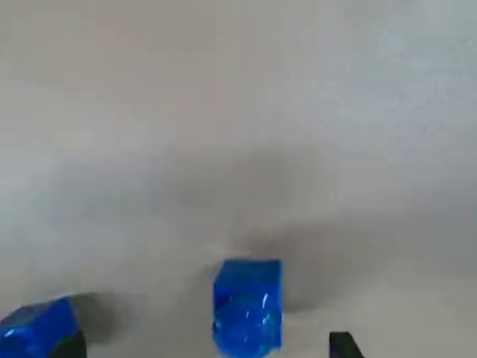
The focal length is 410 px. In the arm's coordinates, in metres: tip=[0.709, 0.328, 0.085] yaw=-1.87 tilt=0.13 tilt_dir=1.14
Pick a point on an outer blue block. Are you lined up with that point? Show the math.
Outer blue block: at (247, 308)
Going straight down, the gripper lands at: (223, 309)
Error right in the image ≈ 0.011 m
Error up in the image ≈ 0.001 m
Image right, in the arm's axes = (cos(yaw), sin(yaw)) = (cos(-1.87), sin(-1.87)) = (-0.295, -0.956)
Image up, in the arm's axes = (-sin(yaw), cos(yaw)) = (0.956, -0.295)
Move = error right × image right + error up × image up = 0.011 × (-0.295, -0.956) + 0.001 × (0.956, -0.295) = (-0.002, -0.011) m
Goal = tip + move = (0.709, 0.328) + (-0.002, -0.011) = (0.707, 0.317) m
Length of the move = √((-0.002)² + (-0.011)²) = 0.011 m
Lined up (within 0.02 m)? 0.011 < 0.02, so yes
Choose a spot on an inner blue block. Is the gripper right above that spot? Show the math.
Inner blue block: at (20, 344)
Going straight down, the gripper lands at: (223, 309)
Error right in the image ≈ -0.101 m
Error up in the image ≈ -0.024 m
Image right, in the arm's axes = (cos(yaw), sin(yaw)) = (cos(-1.87), sin(-1.87)) = (-0.295, -0.956)
Image up, in the arm's axes = (-sin(yaw), cos(yaw)) = (0.956, -0.295)
Move = error right × image right + error up × image up = -0.101 × (-0.295, -0.956) + (-0.024) × (0.956, -0.295) = (0.007, 0.104) m
Goal = tip + move = (0.709, 0.328) + (0.007, 0.104) = (0.716, 0.432) m
Length of the move = √(0.007² + 0.104²) = 0.104 m
Lined up (within 0.02 m)? 0.104 ≥ 0.02, so no
